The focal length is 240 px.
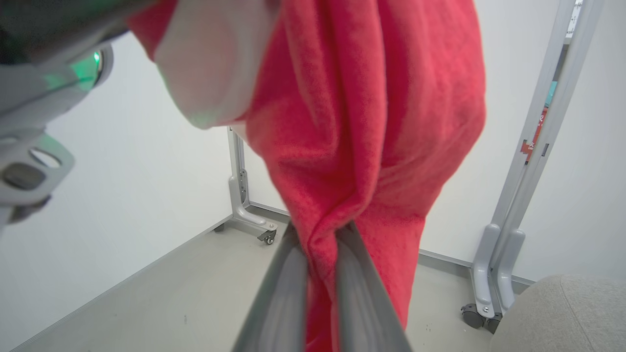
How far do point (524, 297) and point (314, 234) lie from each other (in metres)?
0.572

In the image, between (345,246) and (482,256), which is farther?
(482,256)

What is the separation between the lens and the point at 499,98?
61.8cm

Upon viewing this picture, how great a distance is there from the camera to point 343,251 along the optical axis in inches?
2.93

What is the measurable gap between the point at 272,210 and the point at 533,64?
98.8 centimetres

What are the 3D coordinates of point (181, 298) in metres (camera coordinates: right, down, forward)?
(-0.396, 0.376, 0.714)

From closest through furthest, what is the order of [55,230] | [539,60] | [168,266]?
[55,230], [539,60], [168,266]

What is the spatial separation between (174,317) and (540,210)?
106.2 cm

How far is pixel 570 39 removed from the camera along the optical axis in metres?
0.525

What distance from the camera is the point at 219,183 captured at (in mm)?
903

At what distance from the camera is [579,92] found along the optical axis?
541mm

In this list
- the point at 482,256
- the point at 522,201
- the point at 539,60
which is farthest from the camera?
the point at 482,256

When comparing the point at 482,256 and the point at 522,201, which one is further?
the point at 482,256

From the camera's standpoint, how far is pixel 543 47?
549 millimetres

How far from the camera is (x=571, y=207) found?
1.996 feet

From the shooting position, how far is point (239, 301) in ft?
2.323

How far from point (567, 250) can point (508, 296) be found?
0.211 metres

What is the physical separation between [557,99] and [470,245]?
0.468 m

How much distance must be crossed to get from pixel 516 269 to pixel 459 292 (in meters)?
0.183

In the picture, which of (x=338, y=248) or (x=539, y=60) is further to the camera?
(x=539, y=60)

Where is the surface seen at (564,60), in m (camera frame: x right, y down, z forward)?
(0.607, -0.276, 0.542)

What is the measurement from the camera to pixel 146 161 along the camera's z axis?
64.4 centimetres

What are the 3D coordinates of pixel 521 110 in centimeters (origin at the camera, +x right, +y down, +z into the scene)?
(54.4, -16.7, 60.5)
